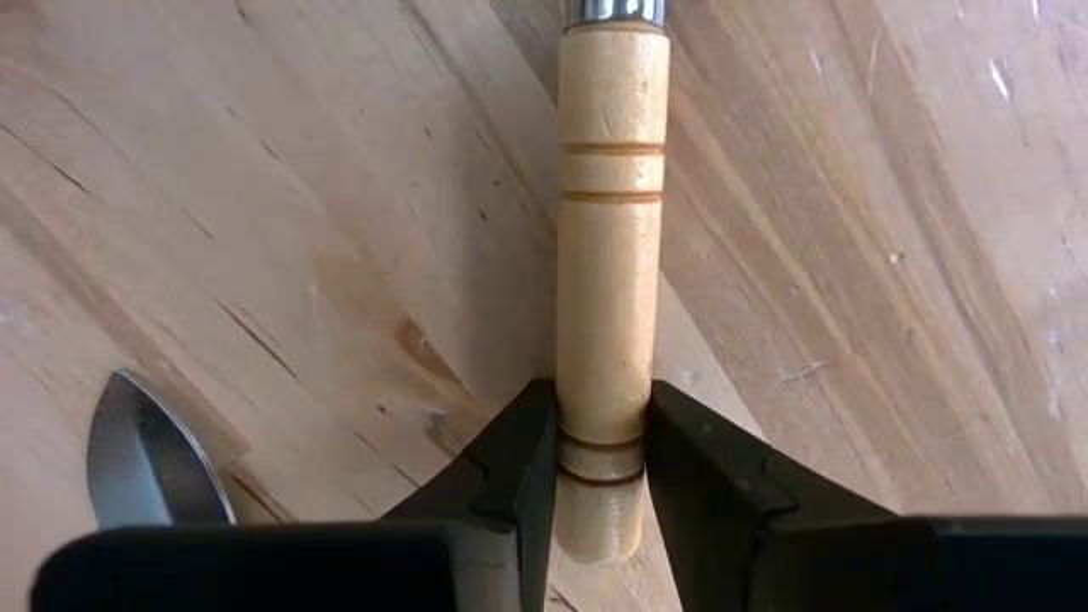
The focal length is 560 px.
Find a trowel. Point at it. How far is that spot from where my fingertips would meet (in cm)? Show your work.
Where the fingertips would meet: pixel (608, 403), depth ~ 10.9 cm
Trowel: pixel (609, 255), depth ~ 9.0 cm
Forward = object depth - fingertip depth = 9.0 - 10.9 = -1.9 cm
Right of the fingertips ~ -0.2 cm
Down from the fingertips ~ -2.7 cm
Distance = sqrt(forward**2 + right**2 + down**2) = sqrt((-1.9)**2 + (-0.2)**2 + (-2.7)**2) = 3.3 cm
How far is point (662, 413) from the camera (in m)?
0.09
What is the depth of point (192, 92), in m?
0.09
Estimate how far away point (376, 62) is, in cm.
9.3
